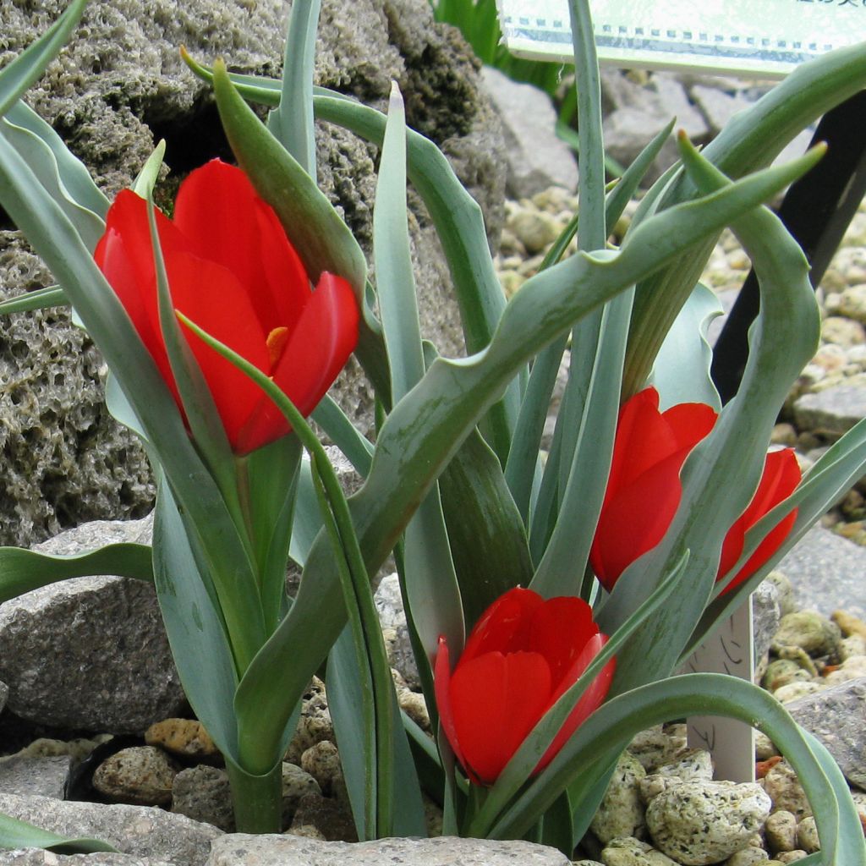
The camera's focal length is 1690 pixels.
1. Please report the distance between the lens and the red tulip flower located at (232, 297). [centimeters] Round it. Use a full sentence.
The red tulip flower located at (232, 297) lies at roughly 44 centimeters from the camera.
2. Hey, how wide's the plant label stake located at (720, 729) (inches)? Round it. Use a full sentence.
A grasp on the plant label stake located at (720, 729) requires a jaw opening of about 1 inch.
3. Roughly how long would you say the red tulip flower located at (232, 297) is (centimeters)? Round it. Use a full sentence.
At full length, the red tulip flower located at (232, 297) measures close to 8 centimeters.
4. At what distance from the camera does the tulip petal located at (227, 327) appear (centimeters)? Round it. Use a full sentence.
The tulip petal located at (227, 327) sits 44 centimeters from the camera.
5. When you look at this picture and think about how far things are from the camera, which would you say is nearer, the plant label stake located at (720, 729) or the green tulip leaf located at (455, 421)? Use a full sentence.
For the plant label stake located at (720, 729) versus the green tulip leaf located at (455, 421), closer to the camera is the green tulip leaf.
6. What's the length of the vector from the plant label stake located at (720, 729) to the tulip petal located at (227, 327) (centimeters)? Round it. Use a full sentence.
In the real scene, the plant label stake located at (720, 729) and the tulip petal located at (227, 327) are separated by 27 centimeters, point to point.
